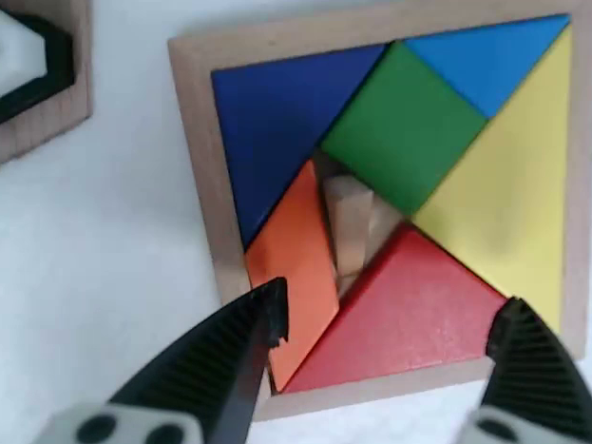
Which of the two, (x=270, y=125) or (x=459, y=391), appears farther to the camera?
(x=459, y=391)

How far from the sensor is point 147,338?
142 millimetres

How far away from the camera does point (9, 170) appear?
123 mm

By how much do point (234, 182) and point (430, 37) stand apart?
0.068 meters

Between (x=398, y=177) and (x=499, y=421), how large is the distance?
7.2 cm

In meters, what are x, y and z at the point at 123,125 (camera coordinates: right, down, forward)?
(-0.049, -0.027, 0.123)

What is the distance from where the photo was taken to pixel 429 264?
0.445ft

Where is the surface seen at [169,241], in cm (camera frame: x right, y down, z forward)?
(-3.9, 0.6, 13.4)

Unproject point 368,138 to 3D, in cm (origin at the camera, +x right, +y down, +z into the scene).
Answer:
(2.1, -2.4, 12.3)

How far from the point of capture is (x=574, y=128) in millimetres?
130

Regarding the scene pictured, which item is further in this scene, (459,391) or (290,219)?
(459,391)

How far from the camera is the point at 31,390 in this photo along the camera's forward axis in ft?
0.467

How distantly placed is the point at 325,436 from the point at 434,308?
2.63 inches

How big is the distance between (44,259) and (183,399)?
3.01 inches

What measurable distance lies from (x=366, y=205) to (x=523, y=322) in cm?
5.1

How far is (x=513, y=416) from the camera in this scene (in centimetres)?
7.7

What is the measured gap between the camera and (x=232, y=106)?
118 mm

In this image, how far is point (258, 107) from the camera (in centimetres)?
11.9

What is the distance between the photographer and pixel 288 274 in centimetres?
13.3

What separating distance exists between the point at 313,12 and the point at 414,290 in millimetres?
89

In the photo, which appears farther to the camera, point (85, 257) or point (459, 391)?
point (459, 391)
